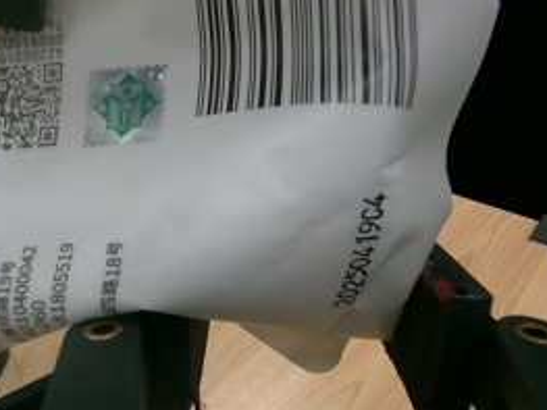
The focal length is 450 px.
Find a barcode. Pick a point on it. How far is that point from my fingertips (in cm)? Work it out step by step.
Where the fingertips would meet: pixel (286, 261), depth ~ 11.4 cm
Barcode: pixel (306, 42), depth ~ 5.9 cm
Ahead = object depth - fingertip depth = 5.9 - 11.4 = -5.5 cm
Right of the fingertips ~ -0.2 cm
Down from the fingertips ~ -3.2 cm
Straight-line distance = sqrt(ahead**2 + right**2 + down**2) = sqrt((-5.5)**2 + (-0.2)**2 + (-3.2)**2) = 6.4 cm
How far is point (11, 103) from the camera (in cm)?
6.7
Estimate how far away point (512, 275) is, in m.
0.29
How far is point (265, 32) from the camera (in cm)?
6.0
